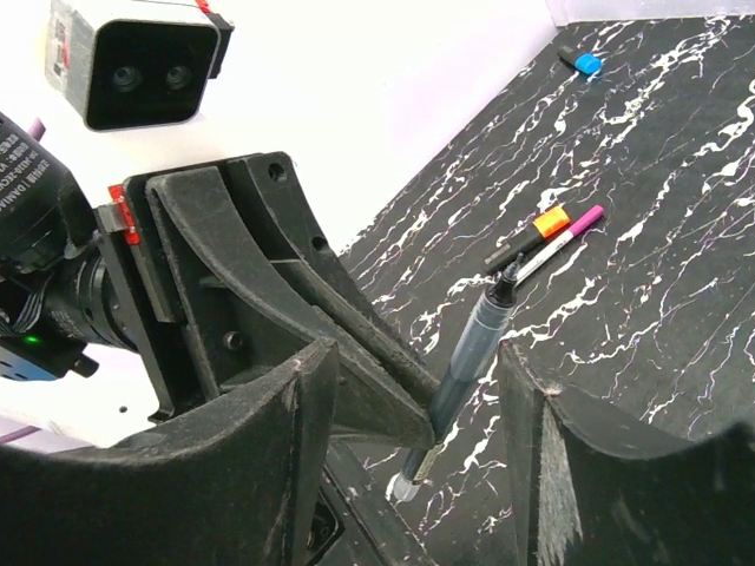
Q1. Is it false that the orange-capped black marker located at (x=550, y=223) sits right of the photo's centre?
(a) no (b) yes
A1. (a)

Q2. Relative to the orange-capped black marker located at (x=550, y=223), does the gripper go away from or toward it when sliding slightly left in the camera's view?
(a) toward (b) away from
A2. (b)

